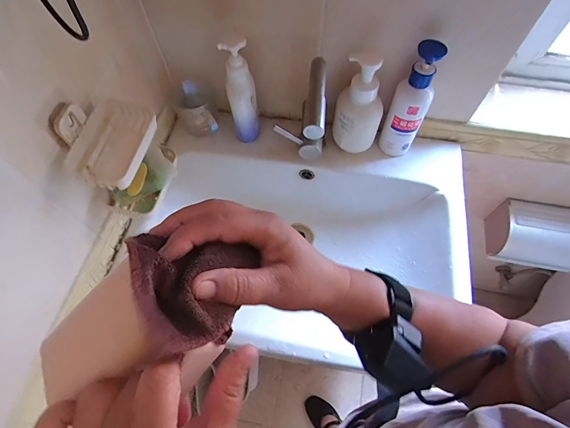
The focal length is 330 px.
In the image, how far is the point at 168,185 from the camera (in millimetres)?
523

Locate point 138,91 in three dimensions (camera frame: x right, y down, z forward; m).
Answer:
(-0.255, -0.214, 0.575)

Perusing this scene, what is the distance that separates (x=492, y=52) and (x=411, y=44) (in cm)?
13.8

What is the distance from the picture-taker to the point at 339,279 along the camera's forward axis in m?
0.255

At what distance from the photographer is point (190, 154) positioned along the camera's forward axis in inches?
27.75

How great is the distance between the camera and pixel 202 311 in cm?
19.1

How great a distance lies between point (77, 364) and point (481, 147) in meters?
0.757

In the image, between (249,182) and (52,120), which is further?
(249,182)

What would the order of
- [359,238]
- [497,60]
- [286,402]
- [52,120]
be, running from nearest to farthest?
[52,120] < [497,60] < [359,238] < [286,402]

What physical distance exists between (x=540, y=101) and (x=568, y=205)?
0.299 metres

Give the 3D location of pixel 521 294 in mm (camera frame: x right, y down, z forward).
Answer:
(926, 316, 1290)

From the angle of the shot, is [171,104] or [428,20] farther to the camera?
[171,104]

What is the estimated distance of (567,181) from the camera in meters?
0.753

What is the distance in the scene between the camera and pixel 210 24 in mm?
577

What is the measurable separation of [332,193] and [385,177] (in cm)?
10.7

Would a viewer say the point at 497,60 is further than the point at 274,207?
No

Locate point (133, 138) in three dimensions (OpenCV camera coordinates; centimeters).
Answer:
(-21.7, -10.9, 47.2)

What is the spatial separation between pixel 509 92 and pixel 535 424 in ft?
2.245

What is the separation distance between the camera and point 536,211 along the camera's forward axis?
826 millimetres

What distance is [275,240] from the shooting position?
22.7 cm

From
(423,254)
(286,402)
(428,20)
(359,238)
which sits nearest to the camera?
(428,20)

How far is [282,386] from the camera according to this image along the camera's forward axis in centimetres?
119.0

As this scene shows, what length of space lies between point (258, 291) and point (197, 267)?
4.1 cm
